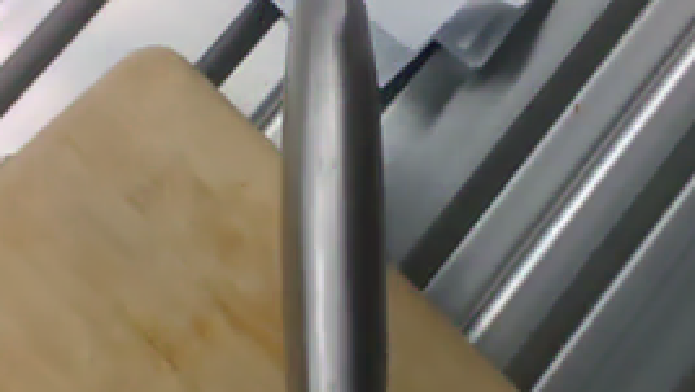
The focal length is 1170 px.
Q1. How far does the surface at [688, 364] sit from the surface at [110, 320]? Use a full sentence.
A1. The Euclidean distance from the surface at [110, 320] to the surface at [688, 364] measures 15.4 cm.

Q2. What's the length of the vector from the surface at [120, 175] to the surface at [260, 81]? Use a full sentence.
A2. The 3D distance between the surface at [120, 175] and the surface at [260, 81] comes to 4.9 cm.

Q3. What's the camera depth reading for the surface at [203, 162]? Use a full sentence.
A3. The depth of the surface at [203, 162] is 30.2 cm.

